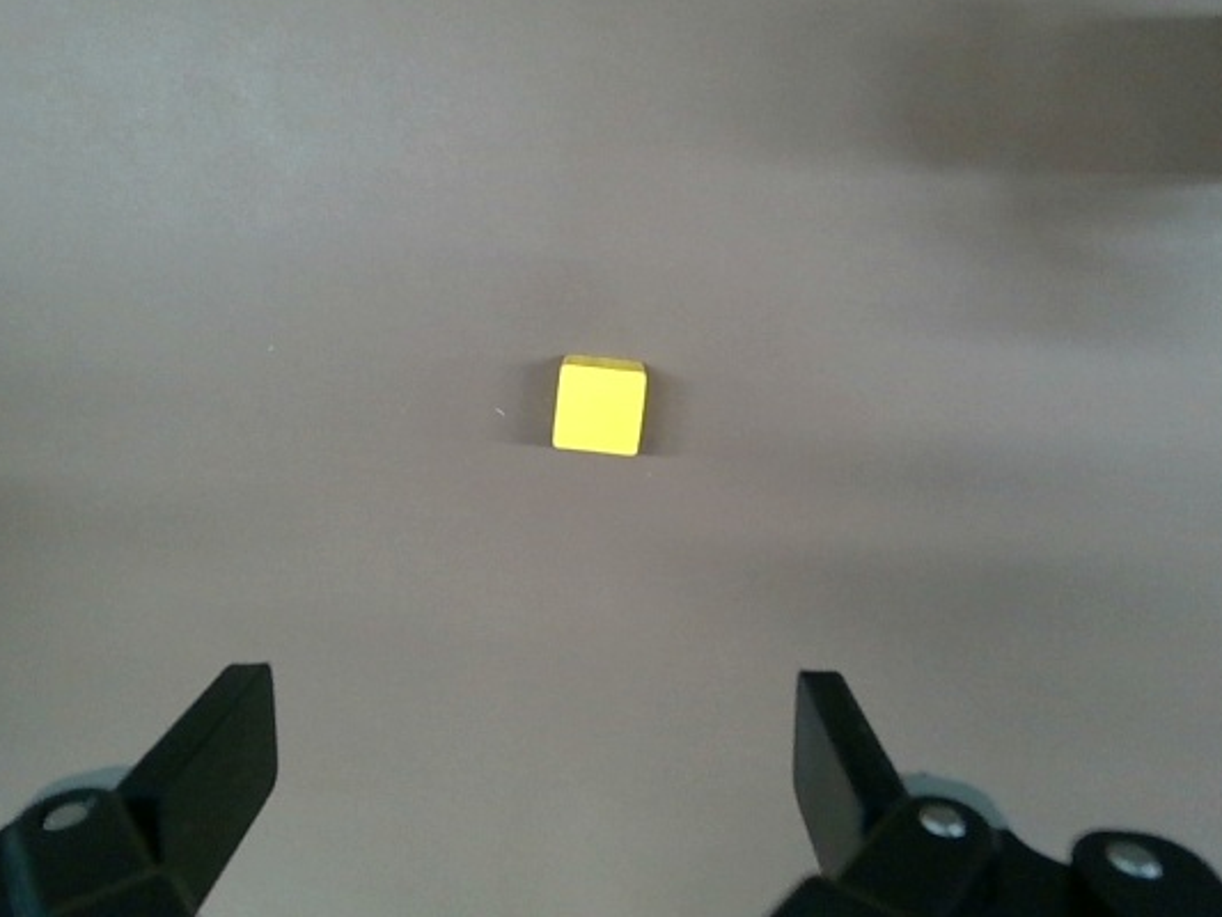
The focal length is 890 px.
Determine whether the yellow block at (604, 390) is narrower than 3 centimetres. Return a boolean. false
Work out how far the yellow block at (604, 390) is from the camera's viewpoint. around 50.5 centimetres
